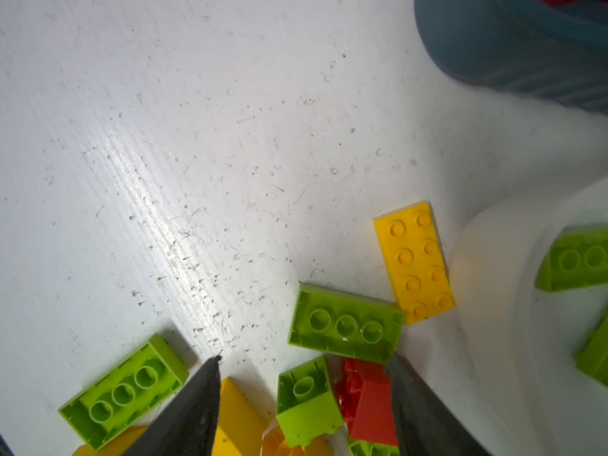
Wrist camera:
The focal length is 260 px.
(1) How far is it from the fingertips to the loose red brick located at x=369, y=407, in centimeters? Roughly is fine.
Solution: 7
